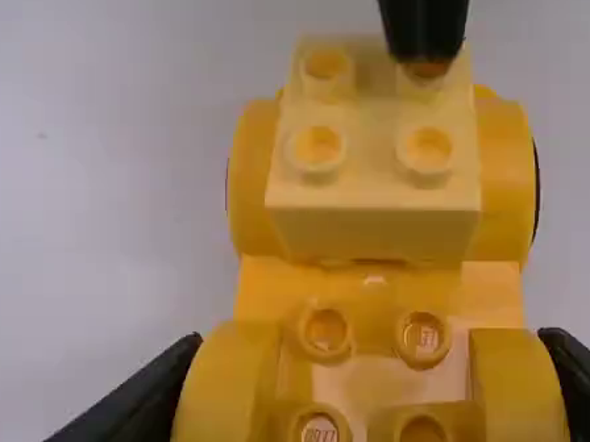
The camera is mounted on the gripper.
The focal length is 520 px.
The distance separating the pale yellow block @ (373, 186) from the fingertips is 4 centimeters.
